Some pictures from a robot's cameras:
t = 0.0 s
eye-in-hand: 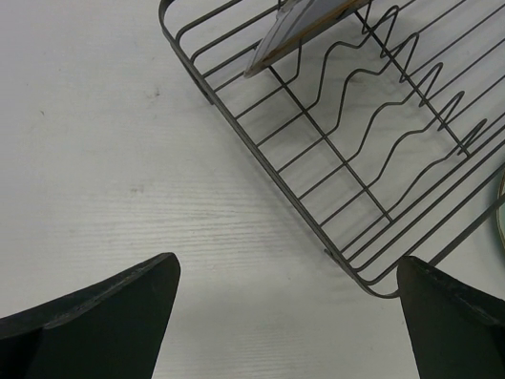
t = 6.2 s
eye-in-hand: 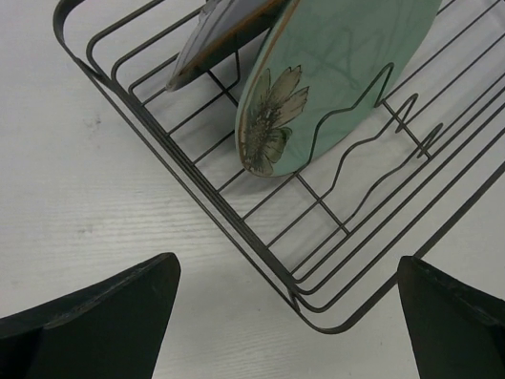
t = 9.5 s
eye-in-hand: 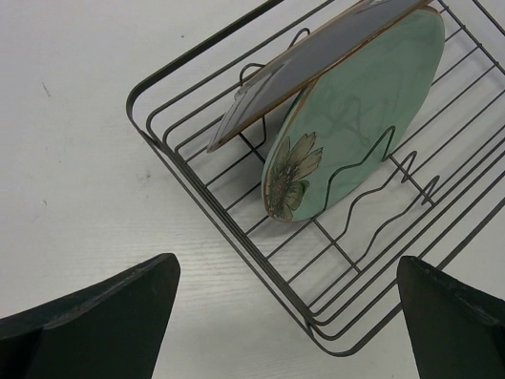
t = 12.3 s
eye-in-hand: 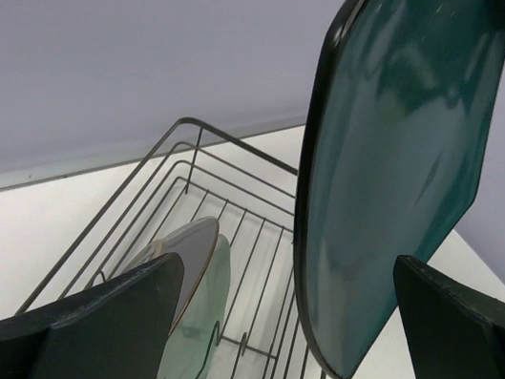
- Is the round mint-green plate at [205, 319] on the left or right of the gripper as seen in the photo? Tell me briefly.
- I'd say left.
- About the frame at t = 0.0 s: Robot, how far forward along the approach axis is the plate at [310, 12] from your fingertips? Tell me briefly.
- Something like 0.141 meters.
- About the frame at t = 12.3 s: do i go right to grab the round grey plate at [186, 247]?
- no
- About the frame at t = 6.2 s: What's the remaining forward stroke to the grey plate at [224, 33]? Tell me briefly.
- 0.097 meters from the fingertips.
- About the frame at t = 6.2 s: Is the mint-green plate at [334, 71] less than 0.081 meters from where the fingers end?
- no
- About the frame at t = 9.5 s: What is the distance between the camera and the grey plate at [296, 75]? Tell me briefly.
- It's roughly 0.221 meters from the lens.
